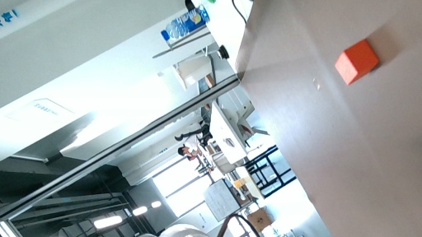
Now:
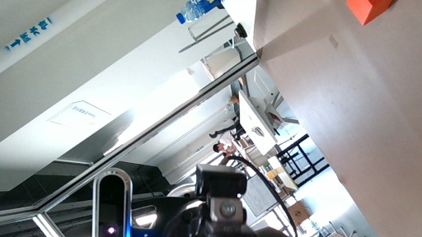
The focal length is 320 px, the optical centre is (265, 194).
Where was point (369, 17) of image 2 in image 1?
[353, 80]
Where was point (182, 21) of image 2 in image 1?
[166, 38]
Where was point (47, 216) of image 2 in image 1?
[9, 222]
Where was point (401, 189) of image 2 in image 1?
[368, 215]
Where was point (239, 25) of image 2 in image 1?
[222, 47]
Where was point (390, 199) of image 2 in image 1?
[356, 222]
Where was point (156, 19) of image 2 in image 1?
[131, 23]
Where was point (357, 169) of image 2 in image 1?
[327, 192]
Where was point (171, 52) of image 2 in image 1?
[144, 56]
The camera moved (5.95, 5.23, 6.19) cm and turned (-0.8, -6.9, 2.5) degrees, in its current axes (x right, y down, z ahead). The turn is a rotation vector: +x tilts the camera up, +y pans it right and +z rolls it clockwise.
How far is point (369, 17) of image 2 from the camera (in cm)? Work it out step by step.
In image 1: (353, 80)
Lens distortion: small
Without the rotation = (353, 80) rotated by (0.8, 6.9, -2.5) degrees = (391, 65)
Parallax in y = 65 - 17 = 48 px
Pixels from centre = 65 - 194 = -129 px
Depth = (focal length * move down - pixels from centre * move ahead) / parallax = (320 * 5.23 - (-129) * 6.19) / 48 = (1673.6 - (-798.51)) / 48 = 2472.11 / 48 = 51.5 cm
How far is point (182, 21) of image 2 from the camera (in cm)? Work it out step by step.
In image 1: (166, 38)
Lens distortion: small
Without the rotation = (166, 38) rotated by (0.8, 6.9, -2.5) degrees = (200, 41)
Parallax in y = 41 - 21 = 20 px
Pixels from centre = 41 - 194 = -153 px
Depth = (focal length * move down - pixels from centre * move ahead) / parallax = (320 * 5.23 - (-153) * 6.19) / 20 = (1673.6 - (-947.07)) / 20 = 2620.67 / 20 = 131.0 cm
